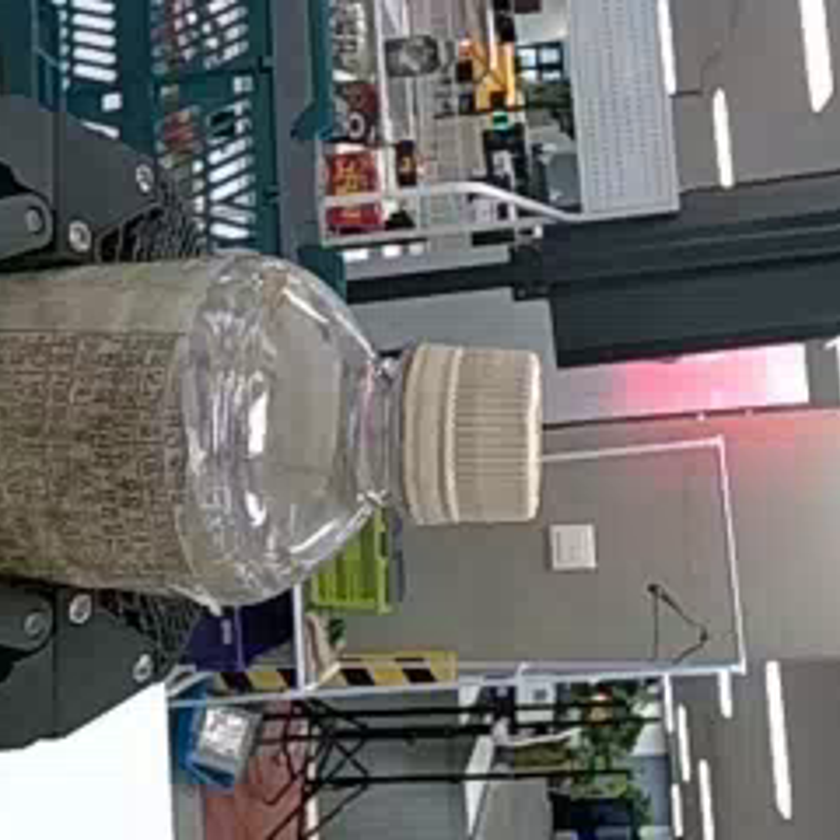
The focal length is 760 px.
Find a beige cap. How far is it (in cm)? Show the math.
Pixel: (470, 432)
Edge pixels: (472, 351), (472, 519)
Size in the image = 519 - 351 = 168 px
True size ≈ 3.0 cm
Distance = focal length × true size / size in the image = 760 × 3.0 / 168 = 13.6 cm
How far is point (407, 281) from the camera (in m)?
1.514
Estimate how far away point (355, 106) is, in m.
1.588
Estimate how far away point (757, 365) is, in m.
2.185
